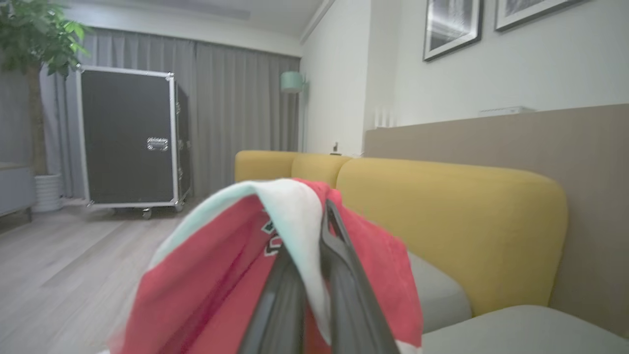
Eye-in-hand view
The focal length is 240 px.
1. In this picture, how far from the camera is point column 114, row 161? Reply in plain English.
Depth: 197 centimeters.
2. In this picture, how far from the camera is point column 199, row 124? Reply in plain English.
Depth: 315 centimeters.
3. In this picture, how far from the camera is point column 522, row 162? Reply in plain English.
Depth: 87 centimeters.
4. In this picture, how far from the camera is point column 490, row 95? Reply in plain English.
Depth: 124 centimeters.
5. In this picture, how far from the camera is point column 515, row 92? Reply in plain English.
Depth: 113 centimeters.
